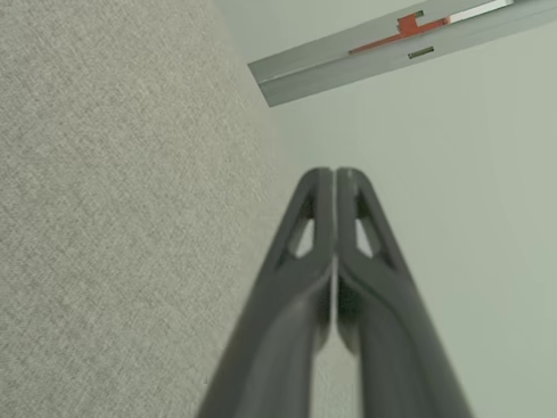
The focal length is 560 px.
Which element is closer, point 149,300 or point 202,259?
point 149,300

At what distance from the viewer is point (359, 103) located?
0.791 m

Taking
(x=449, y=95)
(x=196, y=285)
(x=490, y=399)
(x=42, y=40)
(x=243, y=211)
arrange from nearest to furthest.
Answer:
(x=42, y=40), (x=196, y=285), (x=243, y=211), (x=449, y=95), (x=490, y=399)

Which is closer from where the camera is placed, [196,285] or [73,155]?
[73,155]

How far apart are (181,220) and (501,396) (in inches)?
41.31

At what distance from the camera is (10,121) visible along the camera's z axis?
211 millimetres

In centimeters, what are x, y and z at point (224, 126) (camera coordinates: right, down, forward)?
(-3.6, -5.5, 37.3)

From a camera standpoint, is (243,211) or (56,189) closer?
(56,189)

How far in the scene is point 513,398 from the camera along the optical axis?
1.135 metres

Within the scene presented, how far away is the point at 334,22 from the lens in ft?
2.371

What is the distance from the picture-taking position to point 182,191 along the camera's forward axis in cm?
30.5

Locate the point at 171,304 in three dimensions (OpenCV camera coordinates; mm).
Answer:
(-51, 45, 275)

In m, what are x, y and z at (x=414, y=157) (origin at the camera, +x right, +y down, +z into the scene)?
(0.207, -0.078, 0.831)

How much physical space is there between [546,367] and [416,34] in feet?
2.363

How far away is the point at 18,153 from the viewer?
212 millimetres

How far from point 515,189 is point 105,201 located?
2.407 feet

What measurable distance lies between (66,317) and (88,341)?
1.4cm

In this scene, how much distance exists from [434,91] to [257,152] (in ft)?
1.427

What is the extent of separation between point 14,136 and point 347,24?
58.7cm

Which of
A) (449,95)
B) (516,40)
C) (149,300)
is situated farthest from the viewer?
(449,95)

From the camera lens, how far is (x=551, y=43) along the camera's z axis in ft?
2.272

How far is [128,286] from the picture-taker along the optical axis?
0.250 metres

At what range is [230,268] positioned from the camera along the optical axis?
0.333 m
